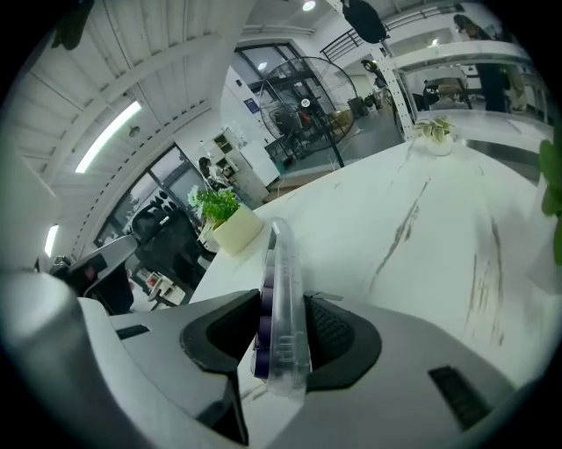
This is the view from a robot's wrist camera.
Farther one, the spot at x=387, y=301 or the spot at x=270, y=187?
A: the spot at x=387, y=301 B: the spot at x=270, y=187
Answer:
B
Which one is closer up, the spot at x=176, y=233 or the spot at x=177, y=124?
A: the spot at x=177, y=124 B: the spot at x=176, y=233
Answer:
B
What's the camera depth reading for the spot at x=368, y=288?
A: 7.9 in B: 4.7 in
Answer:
B
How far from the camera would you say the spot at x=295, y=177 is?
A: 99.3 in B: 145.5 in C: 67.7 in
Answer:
A
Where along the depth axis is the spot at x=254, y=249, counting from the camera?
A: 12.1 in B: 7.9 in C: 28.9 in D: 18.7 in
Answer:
A
